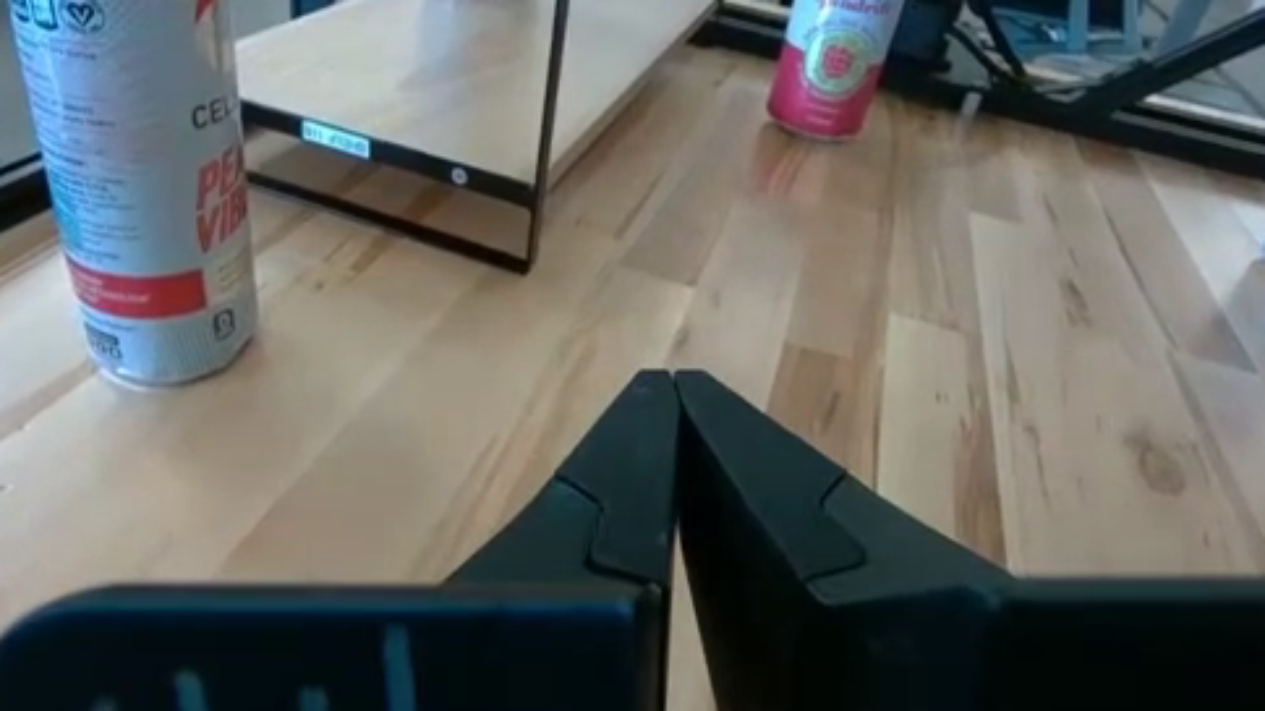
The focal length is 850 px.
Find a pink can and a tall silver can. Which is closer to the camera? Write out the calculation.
Pink can: pixel (835, 35), depth ≈ 52.8 cm
Tall silver can: pixel (116, 121), depth ≈ 23.7 cm
Depths: 23.7 < 52.8
Answer: tall silver can
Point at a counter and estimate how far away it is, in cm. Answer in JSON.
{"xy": [1015, 388], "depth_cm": 37.0}
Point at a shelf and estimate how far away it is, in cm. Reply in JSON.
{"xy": [476, 61], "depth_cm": 47.8}
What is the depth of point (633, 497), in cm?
7.0
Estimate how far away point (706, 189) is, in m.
0.49
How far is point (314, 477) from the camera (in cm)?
27.1
